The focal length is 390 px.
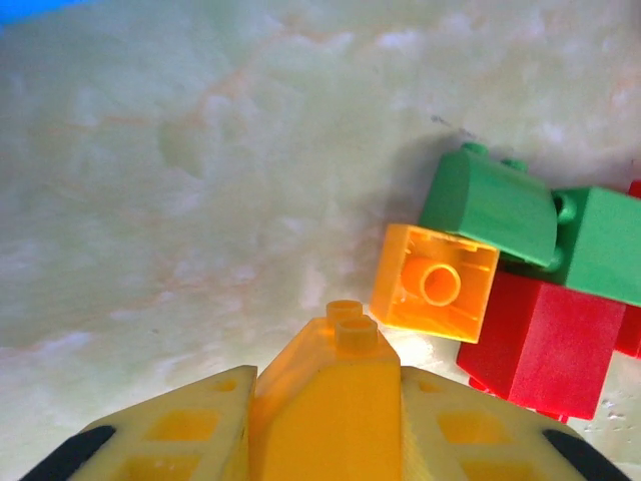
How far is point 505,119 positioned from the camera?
14.5 centimetres

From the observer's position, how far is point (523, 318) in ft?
0.394

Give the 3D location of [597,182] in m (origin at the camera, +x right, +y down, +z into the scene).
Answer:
(0.108, -0.022, 0.152)

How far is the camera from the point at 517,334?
0.121 m

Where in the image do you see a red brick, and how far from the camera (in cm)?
[546,345], 11.8 cm

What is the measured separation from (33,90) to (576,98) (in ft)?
0.619

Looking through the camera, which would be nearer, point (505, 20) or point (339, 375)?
point (339, 375)

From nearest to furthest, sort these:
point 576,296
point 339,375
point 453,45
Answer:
point 339,375 < point 576,296 < point 453,45

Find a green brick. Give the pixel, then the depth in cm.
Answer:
(491, 206), 11.5 cm

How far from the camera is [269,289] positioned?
0.445 feet

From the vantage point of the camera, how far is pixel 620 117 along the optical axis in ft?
0.498

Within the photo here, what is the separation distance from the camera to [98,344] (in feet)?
0.421

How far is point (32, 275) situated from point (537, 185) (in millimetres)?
163

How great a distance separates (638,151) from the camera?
154 mm

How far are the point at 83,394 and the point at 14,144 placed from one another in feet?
0.271

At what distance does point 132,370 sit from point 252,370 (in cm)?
6.5

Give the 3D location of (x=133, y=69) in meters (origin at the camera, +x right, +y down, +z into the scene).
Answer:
(-0.060, -0.055, 0.125)

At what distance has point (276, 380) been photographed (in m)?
0.087

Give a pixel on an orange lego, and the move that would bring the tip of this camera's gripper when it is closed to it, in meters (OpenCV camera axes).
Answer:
(323,430), offset (-0.001, 0.008, -0.018)

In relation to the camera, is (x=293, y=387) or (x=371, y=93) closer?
(x=293, y=387)
